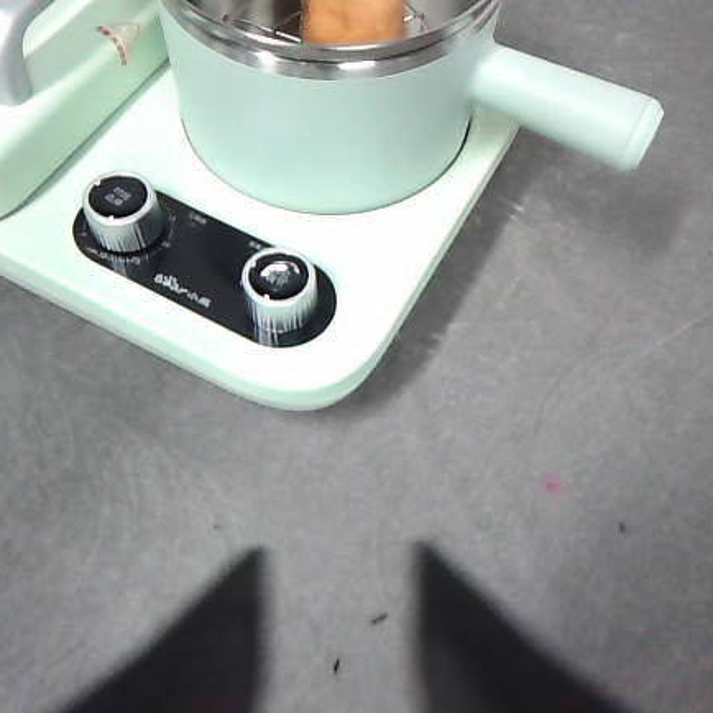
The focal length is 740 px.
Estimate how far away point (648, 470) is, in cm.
36.6
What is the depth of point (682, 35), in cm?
52.1
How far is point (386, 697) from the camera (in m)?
0.314
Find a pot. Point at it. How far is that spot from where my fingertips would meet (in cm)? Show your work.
Where the fingertips would meet: at (342, 569), depth ~ 12.3 cm
Pot: at (317, 130), depth ~ 31.9 cm
Ahead = object depth - fingertip depth = 31.9 - 12.3 = 19.6 cm
Right of the fingertips ~ -0.9 cm
Down from the fingertips ~ -14.2 cm
Distance = sqrt(ahead**2 + right**2 + down**2) = sqrt(19.6**2 + (-0.9)**2 + (-14.2)**2) = 24.2 cm
